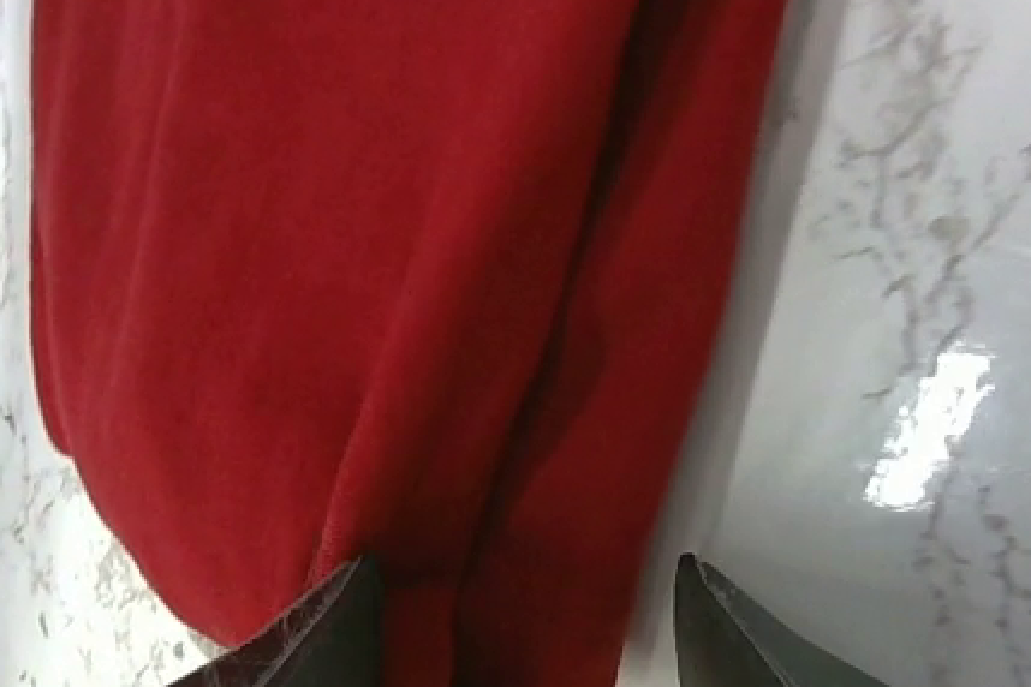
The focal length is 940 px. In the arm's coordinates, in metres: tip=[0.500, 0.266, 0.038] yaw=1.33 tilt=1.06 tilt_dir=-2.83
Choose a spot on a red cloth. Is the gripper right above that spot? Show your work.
Red cloth: at (395, 142)
Spot straight below the gripper: (567, 579)
Gap right in the picture: about -0.036 m
Gap up in the picture: about 0.079 m
Picture right, in the arm's axes = (cos(yaw), sin(yaw)) = (cos(1.33), sin(1.33)) = (0.238, 0.971)
Picture up, in the arm's axes = (-sin(yaw), cos(yaw)) = (-0.971, 0.238)
Move = gap right * picture right + gap up * picture up = -0.036 * (0.238, 0.971) + 0.079 * (-0.971, 0.238) = (-0.085, -0.016) m
Goal = tip + move = (0.500, 0.266) + (-0.085, -0.016) = (0.415, 0.250) m
Distance to move = sqrt((-0.085)^2 + (-0.016)^2) = 0.086 m
Lined up (within 0.02 m)? 0.086 >= 0.02, so no
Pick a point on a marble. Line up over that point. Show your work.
Marble: at (1000, 447)
Spot straight below the gripper: (567, 579)
Gap right in the picture: about 0.065 m
Gap up in the picture: about 0.022 m
Picture right, in the arm's axes = (cos(yaw), sin(yaw)) = (cos(1.33), sin(1.33)) = (0.238, 0.971)
Picture up, in the arm's axes = (-sin(yaw), cos(yaw)) = (-0.971, 0.238)
Move = gap right * picture right + gap up * picture up = 0.065 * (0.238, 0.971) + 0.022 * (-0.971, 0.238) = (-0.006, 0.068) m
Goal = tip + move = (0.500, 0.266) + (-0.006, 0.068) = (0.494, 0.334) m
Distance to move = sqrt((-0.006)^2 + 0.068^2) = 0.068 m
Lined up before moving (within 0.02 m)? 0.068 >= 0.02, so no
